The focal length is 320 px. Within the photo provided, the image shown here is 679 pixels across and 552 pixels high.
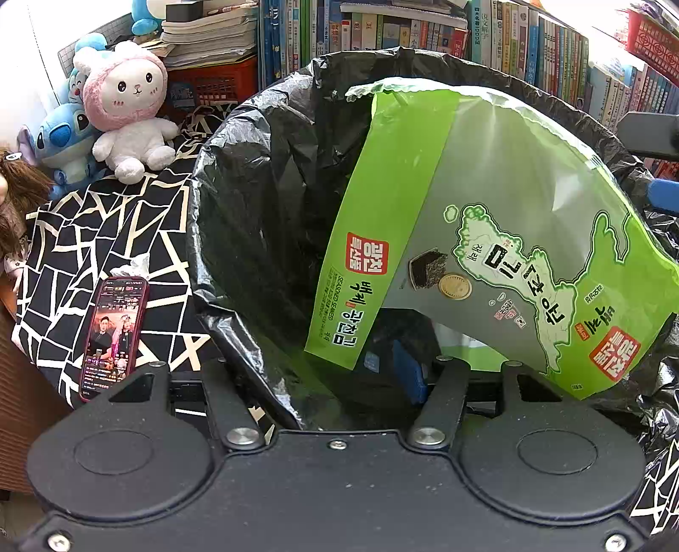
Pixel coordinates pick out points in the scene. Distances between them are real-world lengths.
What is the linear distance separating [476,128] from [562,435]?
0.305ft

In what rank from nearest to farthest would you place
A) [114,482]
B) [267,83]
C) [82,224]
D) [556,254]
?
[114,482], [556,254], [82,224], [267,83]

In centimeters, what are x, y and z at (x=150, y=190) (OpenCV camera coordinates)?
(-30.6, -12.8, 44.6)

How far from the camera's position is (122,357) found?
11.47 inches

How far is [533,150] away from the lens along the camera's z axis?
0.291ft

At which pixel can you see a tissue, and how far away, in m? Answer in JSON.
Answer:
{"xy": [132, 268], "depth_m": 0.362}

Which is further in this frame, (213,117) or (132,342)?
(213,117)

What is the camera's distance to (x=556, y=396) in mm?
68

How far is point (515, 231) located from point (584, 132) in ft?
0.545

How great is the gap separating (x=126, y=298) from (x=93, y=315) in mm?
58

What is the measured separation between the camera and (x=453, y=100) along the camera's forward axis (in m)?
0.089

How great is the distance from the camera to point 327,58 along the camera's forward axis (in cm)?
19.5

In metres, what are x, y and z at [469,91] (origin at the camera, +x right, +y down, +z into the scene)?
(0.045, -0.060, 0.088)

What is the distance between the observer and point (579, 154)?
0.080 metres

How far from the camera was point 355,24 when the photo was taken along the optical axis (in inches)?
16.08

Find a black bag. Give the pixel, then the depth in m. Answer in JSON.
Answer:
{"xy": [255, 170], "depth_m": 0.146}

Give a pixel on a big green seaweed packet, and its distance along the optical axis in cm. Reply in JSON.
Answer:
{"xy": [488, 238], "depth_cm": 10.8}

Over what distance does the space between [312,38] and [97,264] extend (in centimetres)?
49.9

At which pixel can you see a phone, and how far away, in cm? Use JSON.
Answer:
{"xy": [113, 331], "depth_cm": 30.7}

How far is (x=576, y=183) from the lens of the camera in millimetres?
83

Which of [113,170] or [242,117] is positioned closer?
[242,117]
